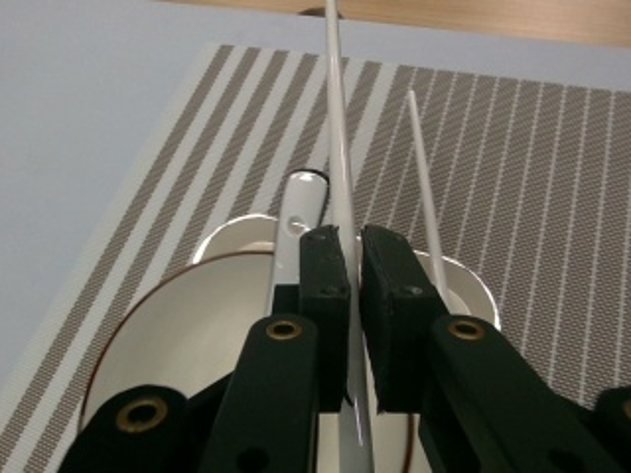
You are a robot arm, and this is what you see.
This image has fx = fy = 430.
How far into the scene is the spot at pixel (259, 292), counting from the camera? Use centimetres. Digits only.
17.0
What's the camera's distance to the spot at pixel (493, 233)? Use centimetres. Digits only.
22.2
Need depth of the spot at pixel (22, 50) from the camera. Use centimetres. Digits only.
36.5
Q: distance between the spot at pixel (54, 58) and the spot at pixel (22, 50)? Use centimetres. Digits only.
3.9
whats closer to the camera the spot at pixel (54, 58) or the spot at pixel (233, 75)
spot at pixel (233, 75)
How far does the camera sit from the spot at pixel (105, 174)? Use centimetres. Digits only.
28.8
